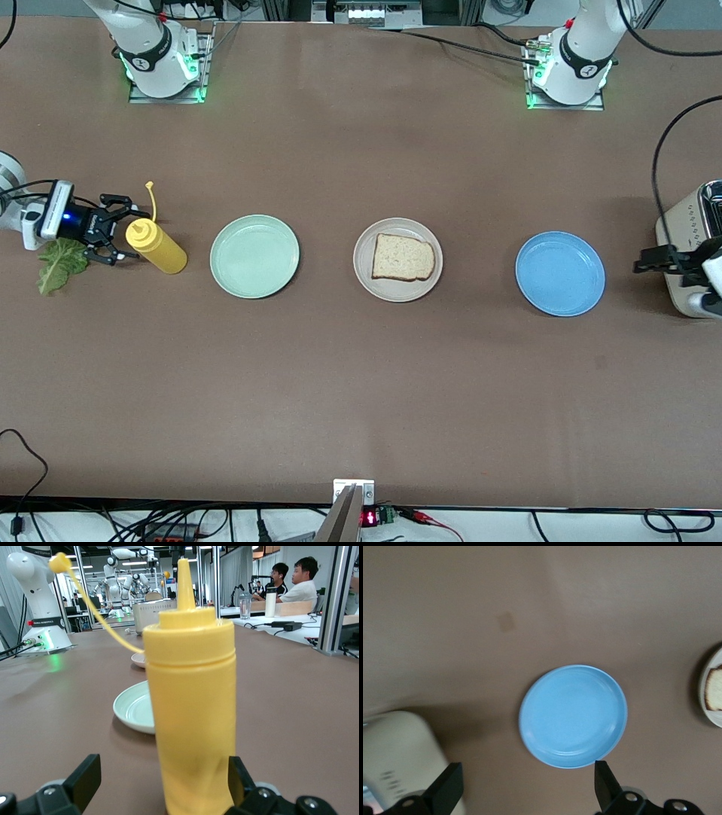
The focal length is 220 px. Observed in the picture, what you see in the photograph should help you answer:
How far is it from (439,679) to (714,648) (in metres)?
0.530

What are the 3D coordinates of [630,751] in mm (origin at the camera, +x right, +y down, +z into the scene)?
(185, 149, 463)

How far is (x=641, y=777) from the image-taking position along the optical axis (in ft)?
1.578

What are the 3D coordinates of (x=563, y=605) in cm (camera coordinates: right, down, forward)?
(3.6, -12.9, 38.2)

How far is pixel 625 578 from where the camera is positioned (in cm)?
39.0

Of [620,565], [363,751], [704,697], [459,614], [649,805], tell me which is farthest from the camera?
[704,697]

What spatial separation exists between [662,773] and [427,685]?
514 millimetres

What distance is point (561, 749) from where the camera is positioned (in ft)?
1.404

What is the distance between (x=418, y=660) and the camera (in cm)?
36.3

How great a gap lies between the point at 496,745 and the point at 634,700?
11.14 inches

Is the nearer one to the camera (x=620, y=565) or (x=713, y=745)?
(x=620, y=565)

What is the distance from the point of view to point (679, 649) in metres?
0.434

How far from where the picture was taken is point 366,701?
362mm

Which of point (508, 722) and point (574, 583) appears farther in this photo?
point (508, 722)

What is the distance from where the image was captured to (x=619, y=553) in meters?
0.380

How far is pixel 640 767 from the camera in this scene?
0.475 m

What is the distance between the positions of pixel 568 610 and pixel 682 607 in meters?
0.223

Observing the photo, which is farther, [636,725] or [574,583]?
[636,725]

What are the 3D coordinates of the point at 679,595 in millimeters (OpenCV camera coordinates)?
(256, -159, 412)

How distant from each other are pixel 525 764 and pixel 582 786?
0.442 feet

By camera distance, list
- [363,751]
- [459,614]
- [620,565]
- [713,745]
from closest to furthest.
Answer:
[363,751]
[459,614]
[620,565]
[713,745]

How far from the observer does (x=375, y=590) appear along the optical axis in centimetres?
33.4

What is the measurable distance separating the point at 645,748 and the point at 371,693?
0.521 m
